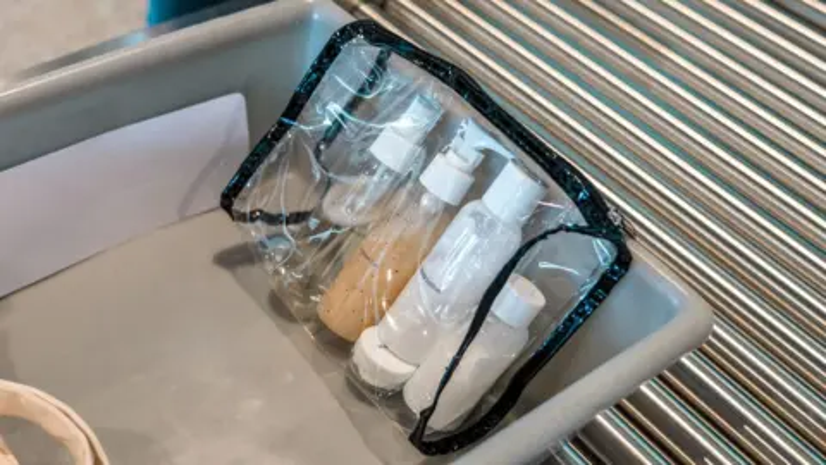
How much distance lies between the clear plastic zip-up case at 422,235 and the spot at pixel 474,248, point to point? 4.1 cm
Judging from the image, how far is the bottle with white lotion at 453,274 from the bottle with tan liquid at 401,238? 4.4 cm
How far off is the bottle with white lotion at 453,274 from whoever took this picture? 68.7 cm
Find the distance between the white bottle cap at 405,135 and the camera. 71.9 cm
Report the depth value at the bottle with tan liquid at 401,238. 71.6 cm
